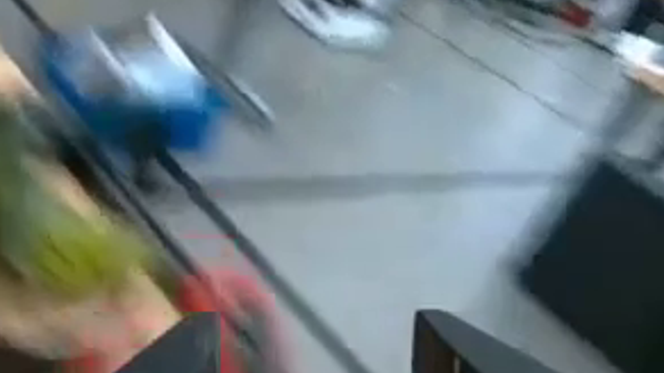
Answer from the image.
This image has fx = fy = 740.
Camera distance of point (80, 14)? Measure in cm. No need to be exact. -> 306
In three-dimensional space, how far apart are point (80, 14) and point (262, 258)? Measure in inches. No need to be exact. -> 63
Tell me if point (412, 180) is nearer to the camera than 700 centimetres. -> yes
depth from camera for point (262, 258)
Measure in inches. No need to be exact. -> 83
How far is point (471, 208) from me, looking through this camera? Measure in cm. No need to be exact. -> 310
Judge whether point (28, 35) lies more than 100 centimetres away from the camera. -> yes
